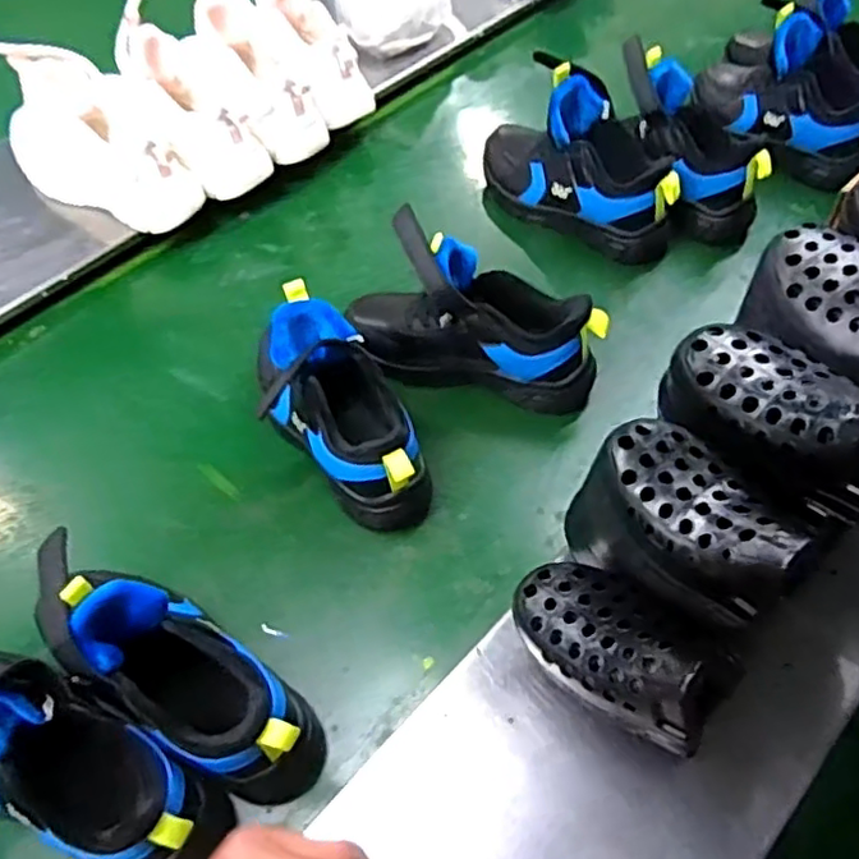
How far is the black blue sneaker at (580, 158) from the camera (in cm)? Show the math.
Opposite edges: (484, 146), (673, 232)
Actual size across the line of sight ≈ 22.1 cm
Size in the image = √((673 − 484)² + (232 − 146)²) = 208 px
Focal length ≈ 750 px
Depth = focal length × actual size / size in the image = 750 × 22.1 / 208 = 79.7 cm
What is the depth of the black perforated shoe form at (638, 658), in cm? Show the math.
Opposite edges: (517, 585), (715, 708)
Actual size across the line of sight ≈ 14.0 cm
Size in the image = √((715 − 517)² + (708 − 585)²) = 233 px
Depth = focal length × actual size / size in the image = 750 × 14.0 / 233 = 45.1 cm
